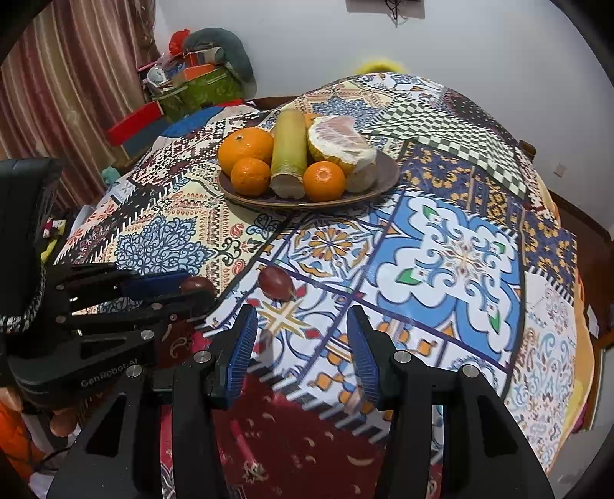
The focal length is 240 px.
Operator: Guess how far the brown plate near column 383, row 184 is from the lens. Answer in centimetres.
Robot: 19.8 centimetres
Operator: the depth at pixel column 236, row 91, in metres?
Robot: 1.346 metres
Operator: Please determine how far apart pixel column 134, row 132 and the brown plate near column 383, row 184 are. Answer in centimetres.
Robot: 110.4 centimetres
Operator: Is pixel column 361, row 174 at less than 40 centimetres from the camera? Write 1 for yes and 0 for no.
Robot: 1
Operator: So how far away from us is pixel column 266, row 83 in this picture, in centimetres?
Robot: 131.3 centimetres
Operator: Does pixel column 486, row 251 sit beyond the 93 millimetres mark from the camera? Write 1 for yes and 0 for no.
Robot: 1
